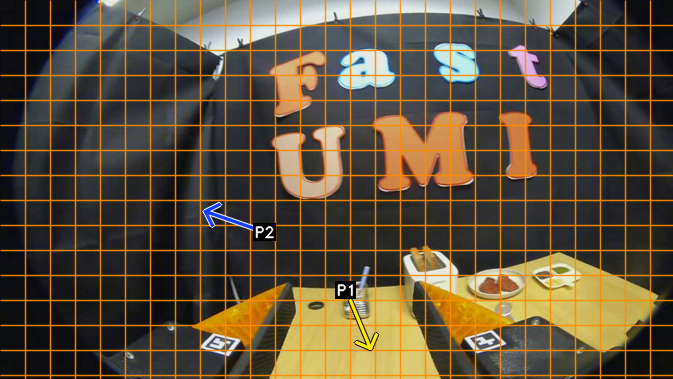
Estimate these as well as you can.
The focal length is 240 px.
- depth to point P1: 427 mm
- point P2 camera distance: 861 mm
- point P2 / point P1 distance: 812 mm
